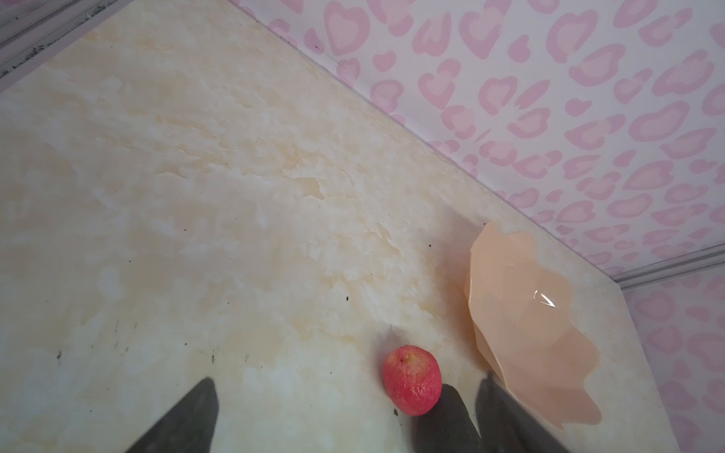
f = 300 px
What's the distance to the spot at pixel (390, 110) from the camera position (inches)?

22.1

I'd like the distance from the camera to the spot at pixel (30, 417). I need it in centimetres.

16.8

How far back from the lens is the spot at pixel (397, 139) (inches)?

20.3

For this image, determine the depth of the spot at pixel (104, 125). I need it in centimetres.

25.8

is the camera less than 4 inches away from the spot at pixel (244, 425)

No

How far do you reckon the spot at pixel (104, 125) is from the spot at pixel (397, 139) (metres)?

0.392

